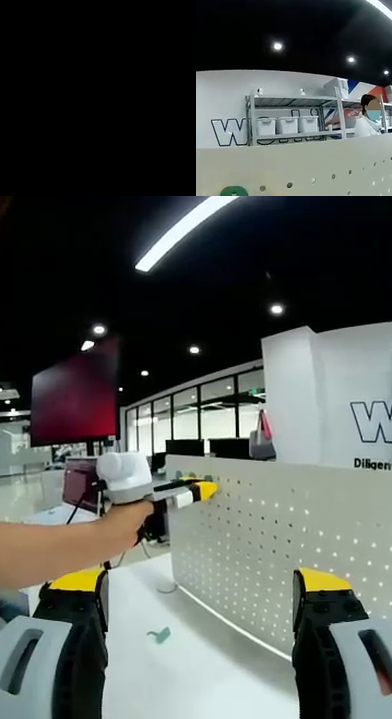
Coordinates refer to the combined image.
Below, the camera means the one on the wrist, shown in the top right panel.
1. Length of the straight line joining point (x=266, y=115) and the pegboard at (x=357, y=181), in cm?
roughly 257.1cm
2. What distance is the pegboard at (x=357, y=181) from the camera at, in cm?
Looks like 15.8cm.
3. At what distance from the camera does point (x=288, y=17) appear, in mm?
Approximately 2319mm.
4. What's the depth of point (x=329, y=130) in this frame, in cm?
Roughly 246.2cm.
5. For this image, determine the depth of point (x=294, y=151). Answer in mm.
It's about 137mm away.
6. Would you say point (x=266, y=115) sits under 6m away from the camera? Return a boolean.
True
